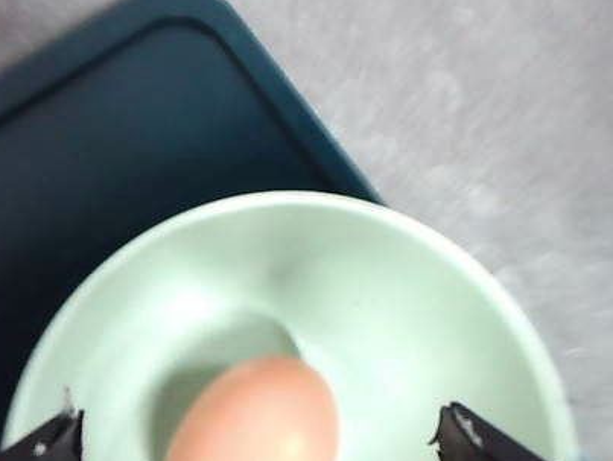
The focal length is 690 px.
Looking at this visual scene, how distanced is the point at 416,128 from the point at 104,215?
0.117 m

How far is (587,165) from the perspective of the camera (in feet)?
0.887

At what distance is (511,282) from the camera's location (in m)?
0.253

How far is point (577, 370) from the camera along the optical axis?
0.823 feet

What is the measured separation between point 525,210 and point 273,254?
11.1cm

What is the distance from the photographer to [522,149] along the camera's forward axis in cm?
26.6

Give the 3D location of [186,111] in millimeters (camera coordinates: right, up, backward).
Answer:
(-42, 41, -239)

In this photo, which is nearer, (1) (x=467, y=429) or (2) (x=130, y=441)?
(1) (x=467, y=429)

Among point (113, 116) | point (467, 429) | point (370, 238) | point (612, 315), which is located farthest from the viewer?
point (612, 315)

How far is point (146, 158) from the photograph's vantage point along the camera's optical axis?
23.2 cm

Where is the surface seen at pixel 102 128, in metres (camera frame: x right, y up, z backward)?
(-0.069, 0.034, -0.231)

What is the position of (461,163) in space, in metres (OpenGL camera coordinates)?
(0.057, 0.025, -0.260)

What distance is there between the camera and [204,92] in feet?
0.792

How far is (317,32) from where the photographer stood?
259 millimetres

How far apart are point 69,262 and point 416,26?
154 millimetres

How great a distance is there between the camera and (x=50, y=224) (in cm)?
22.1

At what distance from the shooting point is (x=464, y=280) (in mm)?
186

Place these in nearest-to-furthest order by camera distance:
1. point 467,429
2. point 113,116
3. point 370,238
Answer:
point 467,429 → point 370,238 → point 113,116

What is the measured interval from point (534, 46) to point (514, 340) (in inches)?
5.51

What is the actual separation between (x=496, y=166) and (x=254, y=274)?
110mm

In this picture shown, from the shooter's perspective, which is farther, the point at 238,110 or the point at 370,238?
the point at 238,110

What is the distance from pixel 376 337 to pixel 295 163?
6.8cm

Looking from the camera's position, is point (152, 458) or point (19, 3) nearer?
point (152, 458)
